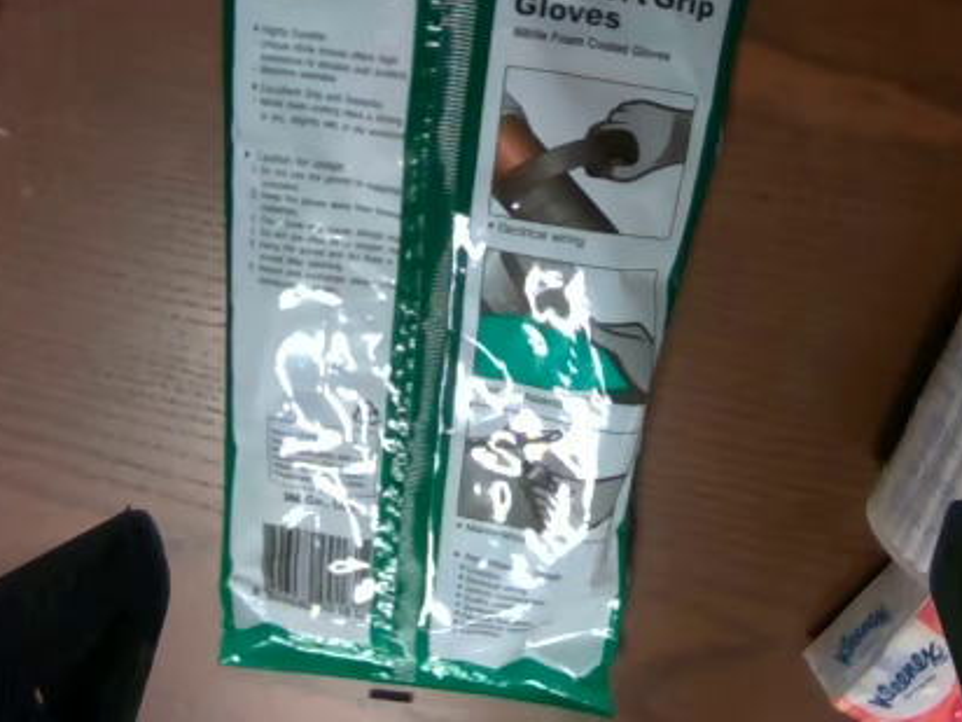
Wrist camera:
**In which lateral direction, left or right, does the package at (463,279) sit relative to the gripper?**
left

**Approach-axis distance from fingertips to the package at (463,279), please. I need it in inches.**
4.8

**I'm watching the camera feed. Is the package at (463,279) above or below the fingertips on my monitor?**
above

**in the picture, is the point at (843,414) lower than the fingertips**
no

